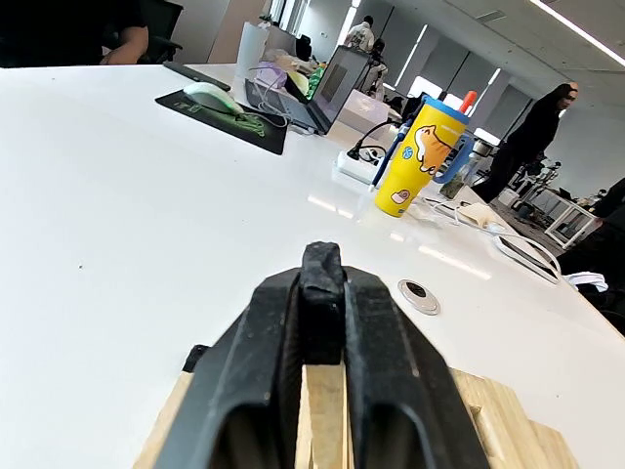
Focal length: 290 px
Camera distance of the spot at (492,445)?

~21.1 cm

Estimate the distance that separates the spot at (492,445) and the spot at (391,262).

~24.4 cm

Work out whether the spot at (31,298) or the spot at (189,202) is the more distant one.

The spot at (189,202)

